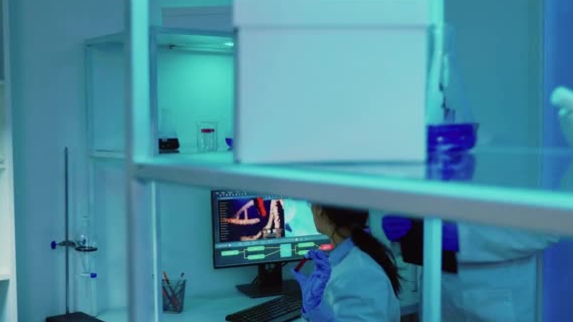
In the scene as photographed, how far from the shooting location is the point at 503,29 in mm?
2833

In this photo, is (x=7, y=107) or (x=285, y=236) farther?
(x=285, y=236)

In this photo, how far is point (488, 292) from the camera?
105 inches

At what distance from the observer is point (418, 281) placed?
3.18 m

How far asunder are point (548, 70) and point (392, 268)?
882 millimetres

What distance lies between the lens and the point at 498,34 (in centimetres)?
285

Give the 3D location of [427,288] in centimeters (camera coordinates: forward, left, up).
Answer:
(145, -27, -25)

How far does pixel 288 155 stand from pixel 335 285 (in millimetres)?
1997

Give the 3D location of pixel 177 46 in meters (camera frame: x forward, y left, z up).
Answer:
(3.28, 0.48, 0.50)

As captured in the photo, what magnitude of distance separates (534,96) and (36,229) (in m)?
2.01

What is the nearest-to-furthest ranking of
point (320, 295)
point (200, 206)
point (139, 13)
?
point (139, 13)
point (320, 295)
point (200, 206)

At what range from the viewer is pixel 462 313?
8.92ft

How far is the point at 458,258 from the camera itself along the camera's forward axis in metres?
2.65

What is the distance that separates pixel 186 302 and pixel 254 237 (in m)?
0.40

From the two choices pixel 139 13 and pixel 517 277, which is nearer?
pixel 139 13

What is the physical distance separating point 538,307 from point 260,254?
1210 mm

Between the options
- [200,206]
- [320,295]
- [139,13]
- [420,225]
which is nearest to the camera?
[139,13]

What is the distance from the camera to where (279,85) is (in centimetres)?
70

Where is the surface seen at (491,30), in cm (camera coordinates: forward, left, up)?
(288, -79, 50)

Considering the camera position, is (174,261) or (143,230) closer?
(143,230)

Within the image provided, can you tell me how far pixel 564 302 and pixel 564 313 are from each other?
0.12ft

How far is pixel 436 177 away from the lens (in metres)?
0.55

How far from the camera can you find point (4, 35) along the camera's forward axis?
276 centimetres
